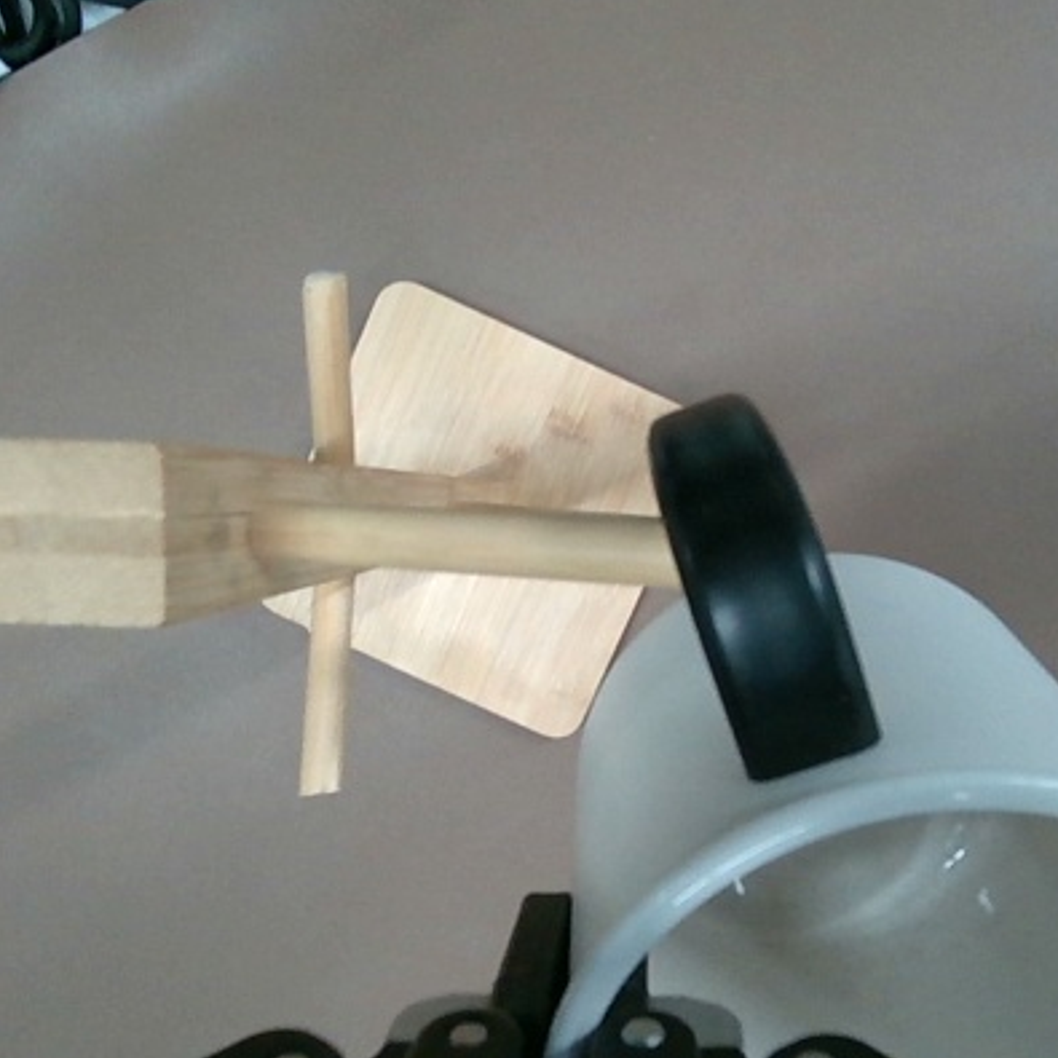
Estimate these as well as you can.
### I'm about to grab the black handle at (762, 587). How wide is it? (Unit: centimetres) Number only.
1.6

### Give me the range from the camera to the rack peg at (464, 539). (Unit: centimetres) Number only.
15.7

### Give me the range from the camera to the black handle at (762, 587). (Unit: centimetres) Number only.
11.5

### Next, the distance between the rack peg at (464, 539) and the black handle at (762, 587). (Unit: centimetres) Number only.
5.9

